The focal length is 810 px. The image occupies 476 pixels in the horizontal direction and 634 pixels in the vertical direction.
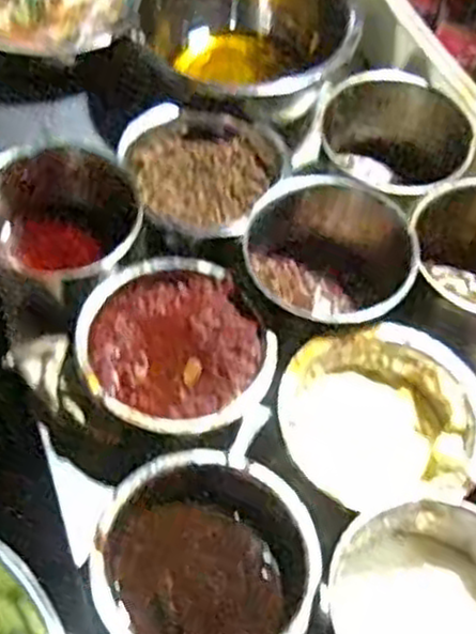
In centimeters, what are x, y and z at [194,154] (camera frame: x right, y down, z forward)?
(-4.7, -16.9, 85.4)

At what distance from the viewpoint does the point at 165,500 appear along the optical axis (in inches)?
24.95

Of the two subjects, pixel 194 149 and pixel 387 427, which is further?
pixel 194 149

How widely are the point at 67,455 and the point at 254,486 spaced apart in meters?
0.171

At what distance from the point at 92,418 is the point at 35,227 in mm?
215

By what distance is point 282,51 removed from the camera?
946mm

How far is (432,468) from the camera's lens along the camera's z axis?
2.319ft

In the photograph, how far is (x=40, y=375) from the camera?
2.337 feet

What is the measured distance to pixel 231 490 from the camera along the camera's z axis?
0.641 meters

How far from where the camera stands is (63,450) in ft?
2.286

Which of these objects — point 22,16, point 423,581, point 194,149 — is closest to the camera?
point 423,581

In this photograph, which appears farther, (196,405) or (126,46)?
(126,46)

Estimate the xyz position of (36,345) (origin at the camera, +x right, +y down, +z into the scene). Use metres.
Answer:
(-0.181, 0.026, 0.719)

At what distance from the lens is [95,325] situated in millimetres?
721

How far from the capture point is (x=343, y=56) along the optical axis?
86.2cm

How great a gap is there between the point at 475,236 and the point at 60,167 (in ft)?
1.351

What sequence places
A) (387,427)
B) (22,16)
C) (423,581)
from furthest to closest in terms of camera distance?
(22,16)
(387,427)
(423,581)

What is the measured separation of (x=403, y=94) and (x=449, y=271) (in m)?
0.188

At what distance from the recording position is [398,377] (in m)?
0.743

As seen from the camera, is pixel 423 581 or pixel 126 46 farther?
pixel 126 46

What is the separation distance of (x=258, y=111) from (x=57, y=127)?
233 mm

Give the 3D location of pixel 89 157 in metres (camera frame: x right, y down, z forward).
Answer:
(-0.140, -0.150, 0.762)

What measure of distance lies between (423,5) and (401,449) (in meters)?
0.490
